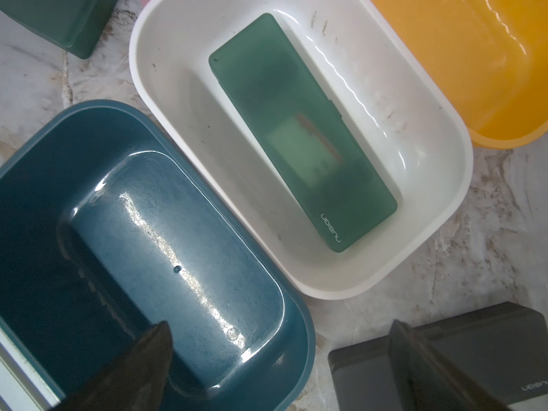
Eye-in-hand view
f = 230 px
### Measure how far the black pencil case at (473, 356) sits above or below the gripper's centerline in the wrist view. Use centimetres.
11.5 cm down

### Measure how far the dark blue storage box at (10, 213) sits above or below the gripper's centerline in the wrist view. Use centimetres.
0.3 cm up

### Measure how far the green pencil case at (302, 131) sits above or below the gripper's centerline in the wrist view. Use centimetres.
5.0 cm up

### How far does the hand need to go straight ahead to be even with the dark blue storage box? Use centimetres.
8.9 cm

